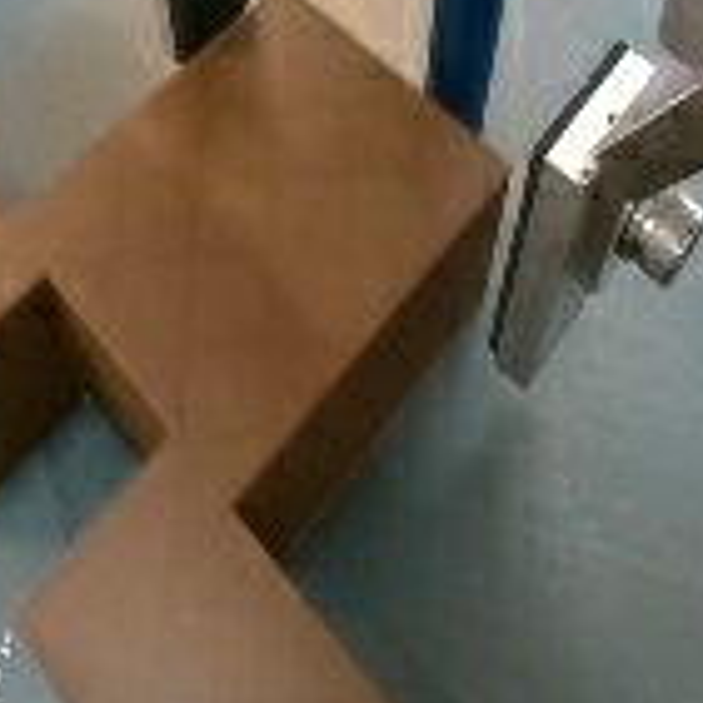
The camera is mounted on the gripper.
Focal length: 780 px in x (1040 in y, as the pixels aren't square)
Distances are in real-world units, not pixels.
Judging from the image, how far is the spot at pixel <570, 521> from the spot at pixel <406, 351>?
roughly 3.9 cm
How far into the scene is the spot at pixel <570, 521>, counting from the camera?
roughly 14.7 cm
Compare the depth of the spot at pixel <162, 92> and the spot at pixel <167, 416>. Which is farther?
the spot at pixel <162, 92>
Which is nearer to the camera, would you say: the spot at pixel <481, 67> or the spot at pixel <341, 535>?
the spot at pixel <341, 535>
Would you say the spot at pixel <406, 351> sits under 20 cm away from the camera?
yes
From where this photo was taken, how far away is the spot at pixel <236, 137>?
roughly 14.4 cm
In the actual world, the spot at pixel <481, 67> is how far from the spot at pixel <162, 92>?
roughly 6.9 cm
